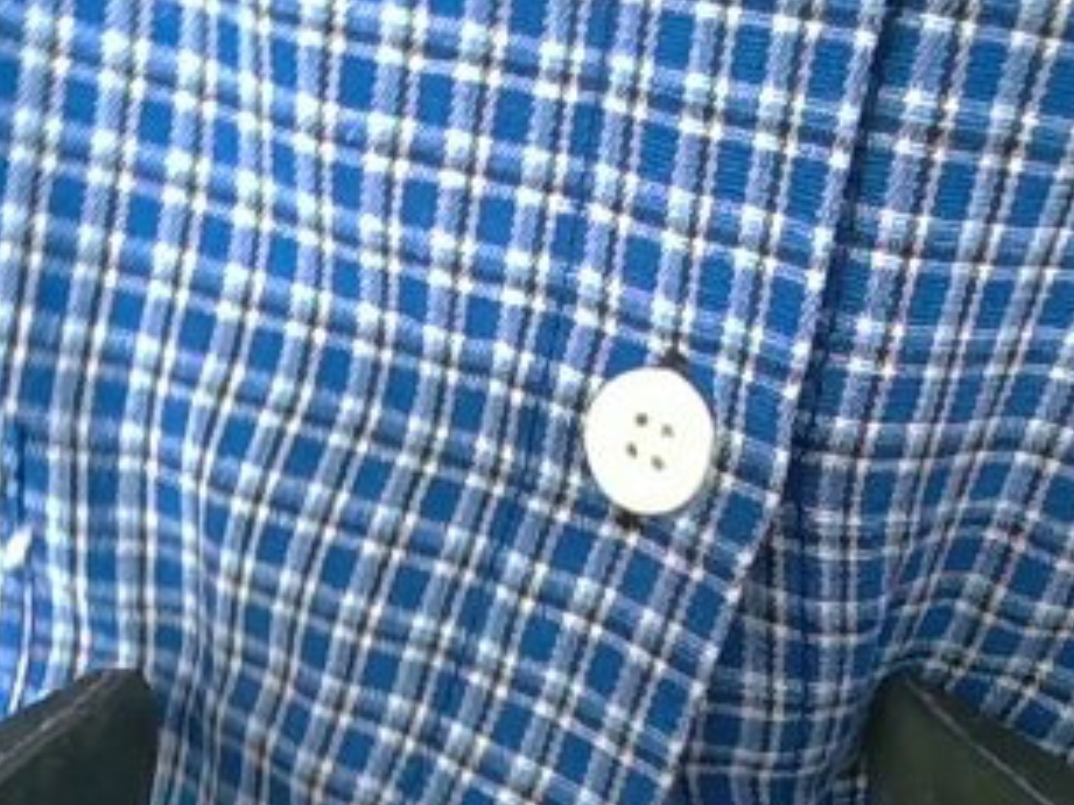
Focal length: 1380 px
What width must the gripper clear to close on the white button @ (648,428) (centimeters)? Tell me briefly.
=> Approximately 1.2 cm.
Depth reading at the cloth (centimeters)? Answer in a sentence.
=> The cloth sits about 13.2 cm away.
